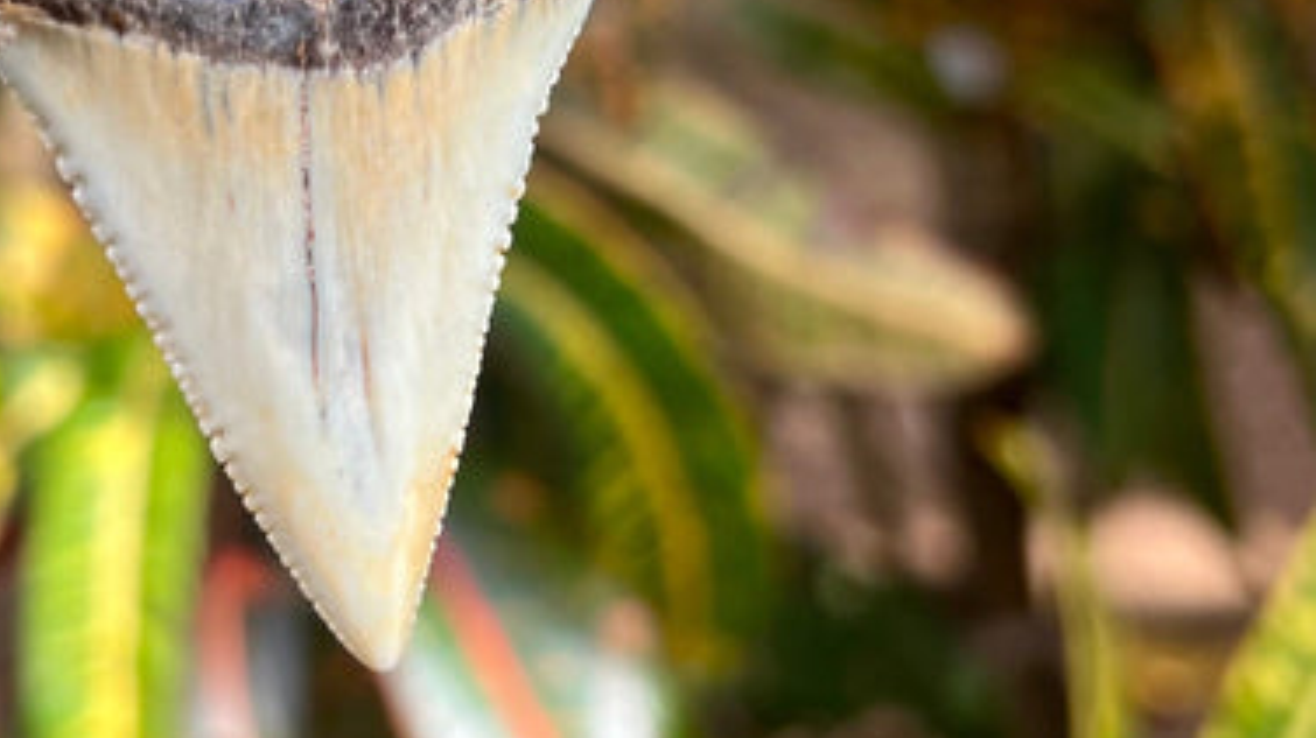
I'd like to know the distance between the tooth pendant at pixel (299, 110) and the white enamel blade at pixel (316, 260). Measure in metres. Answer in a sentence.
=> They're about 0.008 meters apart.
What distance separates the white enamel blade from the camera? Measure in metres. Answer in a sentence.
=> The camera is 0.171 meters from the white enamel blade.
